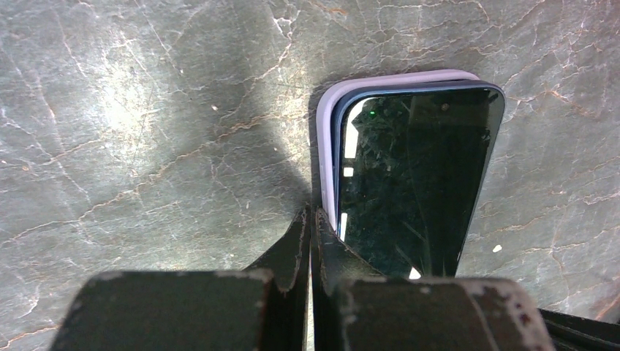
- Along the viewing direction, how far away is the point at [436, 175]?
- About 14.0 centimeters.
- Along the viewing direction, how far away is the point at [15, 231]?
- About 11.7 centimeters.
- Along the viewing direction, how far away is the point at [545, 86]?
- About 16.2 centimeters.
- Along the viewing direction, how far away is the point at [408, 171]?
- About 13.5 centimeters.
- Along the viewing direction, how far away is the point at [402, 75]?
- About 13.0 centimeters.
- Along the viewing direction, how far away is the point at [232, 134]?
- About 12.5 centimeters.
